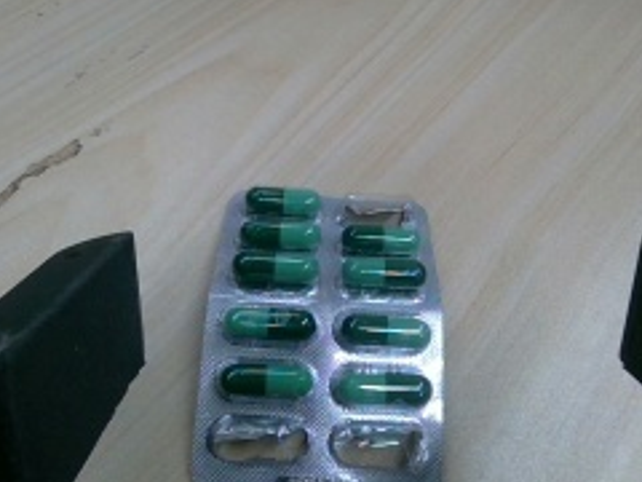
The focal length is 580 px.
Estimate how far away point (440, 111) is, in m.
0.194
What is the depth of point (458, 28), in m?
0.216
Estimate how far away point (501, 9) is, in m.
0.224
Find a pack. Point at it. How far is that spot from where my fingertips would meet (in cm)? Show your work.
Where the fingertips would meet: pixel (381, 261), depth ≈ 11.4 cm
Pack: pixel (325, 349), depth ≈ 13.9 cm
Ahead = object depth - fingertip depth = 13.9 - 11.4 = 2.5 cm
Right of the fingertips ≈ -1.1 cm
Down from the fingertips ≈ 2.3 cm
Distance = sqrt(ahead^2 + right^2 + down^2) = sqrt(2.5^2 + (-1.1)^2 + 2.3^2) = 3.6 cm
